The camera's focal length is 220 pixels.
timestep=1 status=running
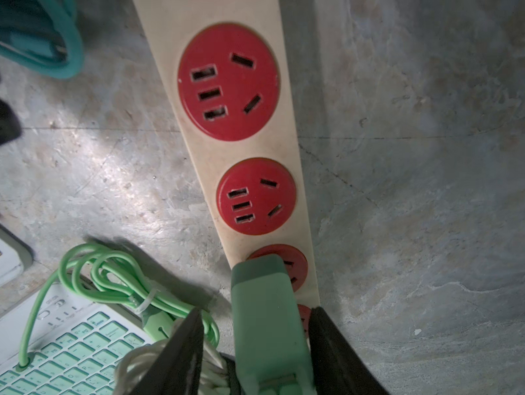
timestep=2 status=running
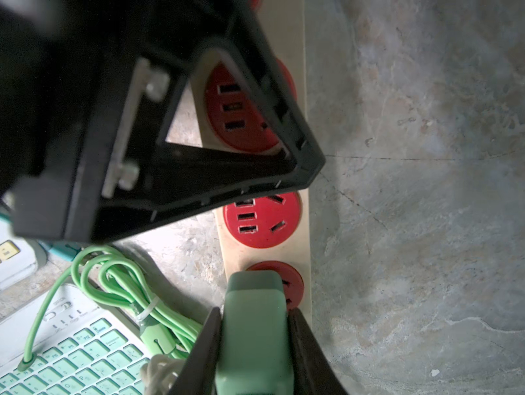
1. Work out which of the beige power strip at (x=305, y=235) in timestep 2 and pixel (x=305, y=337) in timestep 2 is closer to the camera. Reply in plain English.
Pixel (x=305, y=337) in timestep 2 is closer to the camera.
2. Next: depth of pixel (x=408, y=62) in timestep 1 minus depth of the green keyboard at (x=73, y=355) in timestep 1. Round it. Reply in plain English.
Roughly -0.05 meters.
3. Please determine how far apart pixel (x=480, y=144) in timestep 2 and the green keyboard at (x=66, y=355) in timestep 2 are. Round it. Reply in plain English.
Around 0.31 meters.
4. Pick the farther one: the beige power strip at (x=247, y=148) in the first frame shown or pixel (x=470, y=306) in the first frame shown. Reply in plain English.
pixel (x=470, y=306) in the first frame shown
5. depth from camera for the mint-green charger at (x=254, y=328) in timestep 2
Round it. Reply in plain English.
0.08 meters from the camera.
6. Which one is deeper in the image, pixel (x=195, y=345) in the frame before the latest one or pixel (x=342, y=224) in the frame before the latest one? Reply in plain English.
Pixel (x=342, y=224) in the frame before the latest one, it's more distant.
